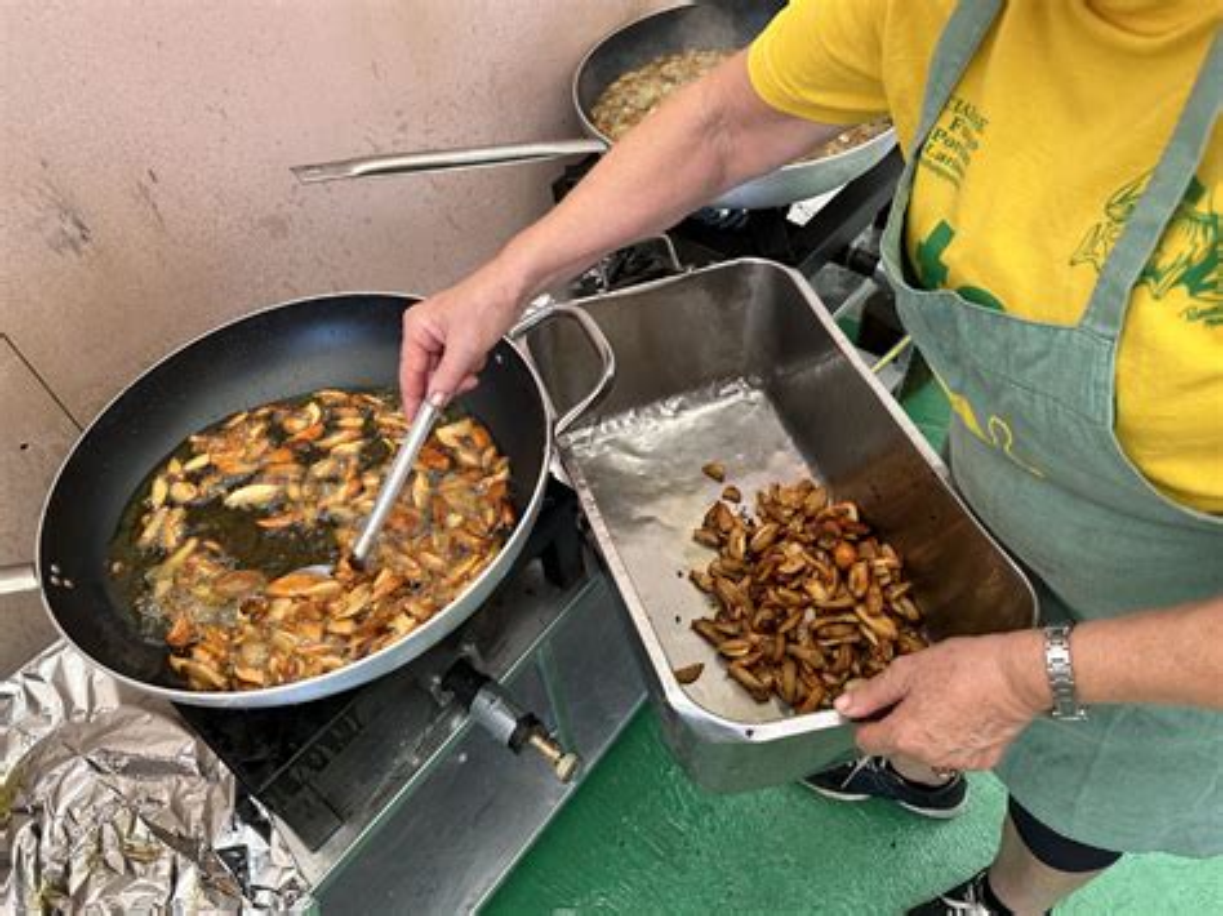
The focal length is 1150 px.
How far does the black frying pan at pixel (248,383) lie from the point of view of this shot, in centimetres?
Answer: 106.1 cm.
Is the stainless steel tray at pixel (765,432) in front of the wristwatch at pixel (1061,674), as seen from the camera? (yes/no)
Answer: No.
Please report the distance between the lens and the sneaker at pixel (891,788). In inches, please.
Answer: 51.1 in.
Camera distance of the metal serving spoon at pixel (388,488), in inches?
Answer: 36.1 in.
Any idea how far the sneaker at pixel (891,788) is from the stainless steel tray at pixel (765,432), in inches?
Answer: 17.3 in.
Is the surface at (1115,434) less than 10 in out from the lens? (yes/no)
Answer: No.
